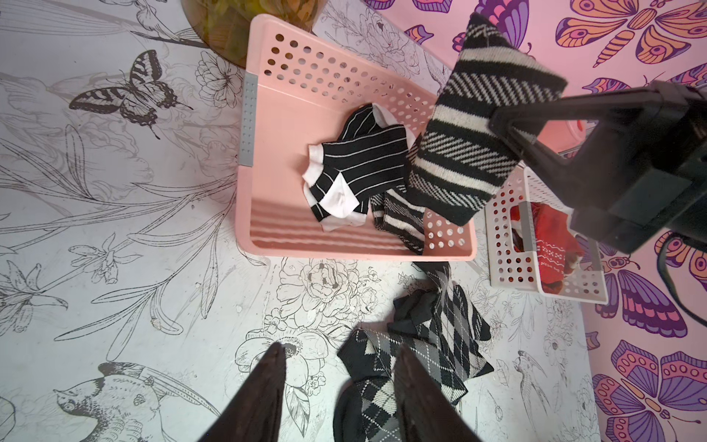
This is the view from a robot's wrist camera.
How far into the scene is pixel (226, 220), counting from the camera?
1. 25.6 cm 2. 12.9 cm
-> 1
Straight-line distance, pixel (63, 131) to pixel (289, 287)?
1. 43.1 cm 2. 23.4 cm
-> 2
Pick the farther one: pixel (377, 146) or pixel (524, 210).
1. pixel (377, 146) 2. pixel (524, 210)
-> 2
Estimate the real-world distance between pixel (226, 220) and pixel (619, 69).
1. 406.7 cm 2. 240.7 cm 3. 142.5 cm 4. 84.3 cm
-> 4
So how far away from us is pixel (63, 131) in this picture?
1. 31.1 cm 2. 13.7 cm 3. 20.6 cm 4. 46.8 cm
-> 3
How far off is pixel (289, 287) from whoever took this picture?
1. 58.0 cm 2. 27.6 cm
-> 2
Find the depth of pixel (619, 69).
1. 54.4 cm 2. 80.7 cm
-> 1
